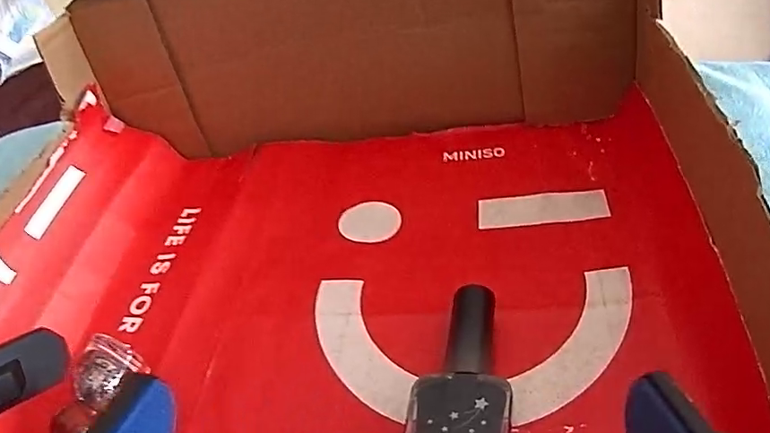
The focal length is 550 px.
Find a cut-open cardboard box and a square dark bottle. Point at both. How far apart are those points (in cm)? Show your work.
Cut-open cardboard box: at (513, 8), depth ≈ 27.3 cm
Square dark bottle: at (458, 412), depth ≈ 16.8 cm
Gap in the image plane ≈ 18.0 cm
Depth gap = 27.3 − 16.8 = 10.5 cm
Straight-line distance = √(gap in the image plane² + depth gap²) = √(18.0² + 10.5²) = 20.8 cm
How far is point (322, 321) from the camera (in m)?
0.23
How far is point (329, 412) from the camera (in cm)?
19.9
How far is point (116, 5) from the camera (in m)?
0.30
